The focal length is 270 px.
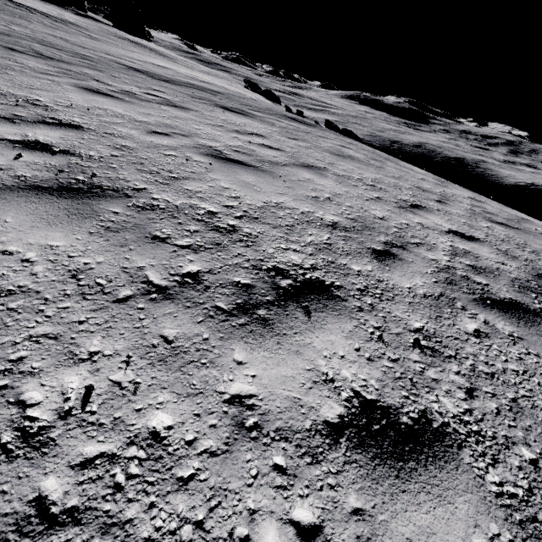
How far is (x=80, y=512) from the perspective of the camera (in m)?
0.86

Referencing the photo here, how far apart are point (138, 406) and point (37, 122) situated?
4.27 m

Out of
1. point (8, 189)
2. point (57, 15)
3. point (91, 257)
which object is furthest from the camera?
point (57, 15)

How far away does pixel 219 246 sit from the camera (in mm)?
2289

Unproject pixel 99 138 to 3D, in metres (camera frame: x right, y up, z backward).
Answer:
(-2.31, 1.78, -3.65)

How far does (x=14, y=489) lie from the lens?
87cm

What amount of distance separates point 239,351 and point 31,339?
0.98 m

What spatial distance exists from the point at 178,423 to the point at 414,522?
3.34 ft

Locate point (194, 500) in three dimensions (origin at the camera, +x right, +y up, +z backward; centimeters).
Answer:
(-27, -81, -96)

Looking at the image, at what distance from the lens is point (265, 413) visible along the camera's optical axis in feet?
4.13

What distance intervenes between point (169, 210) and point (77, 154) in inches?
59.3

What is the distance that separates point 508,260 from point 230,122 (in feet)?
22.0

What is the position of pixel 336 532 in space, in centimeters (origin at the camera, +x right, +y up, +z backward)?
(24, -95, -98)

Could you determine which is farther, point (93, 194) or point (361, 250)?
point (361, 250)

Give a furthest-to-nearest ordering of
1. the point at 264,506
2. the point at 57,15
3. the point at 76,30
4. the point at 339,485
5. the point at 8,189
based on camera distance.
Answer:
1. the point at 57,15
2. the point at 76,30
3. the point at 8,189
4. the point at 339,485
5. the point at 264,506

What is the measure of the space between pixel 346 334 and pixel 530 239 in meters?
5.86

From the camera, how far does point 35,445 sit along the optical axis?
3.16 feet

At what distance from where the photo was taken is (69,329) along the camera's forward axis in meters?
1.35

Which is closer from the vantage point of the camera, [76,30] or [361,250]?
[361,250]

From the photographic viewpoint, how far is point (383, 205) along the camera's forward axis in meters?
4.55

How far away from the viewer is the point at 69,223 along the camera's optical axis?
201 cm

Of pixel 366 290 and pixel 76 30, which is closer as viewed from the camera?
pixel 366 290

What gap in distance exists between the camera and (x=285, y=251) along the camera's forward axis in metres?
2.49
